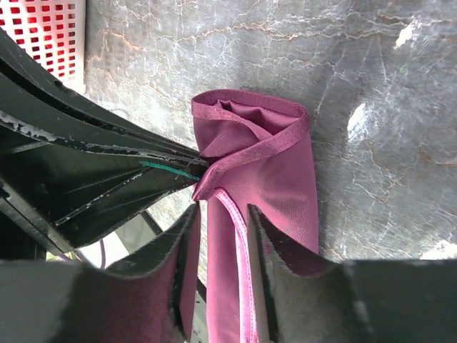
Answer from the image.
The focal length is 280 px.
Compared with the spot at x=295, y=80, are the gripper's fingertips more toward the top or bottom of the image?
bottom
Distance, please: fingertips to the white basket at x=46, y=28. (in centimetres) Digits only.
28.8
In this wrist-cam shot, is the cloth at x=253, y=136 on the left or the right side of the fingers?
right
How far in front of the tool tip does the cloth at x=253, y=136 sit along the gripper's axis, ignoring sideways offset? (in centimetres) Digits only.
2.6
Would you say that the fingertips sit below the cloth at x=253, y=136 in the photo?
yes
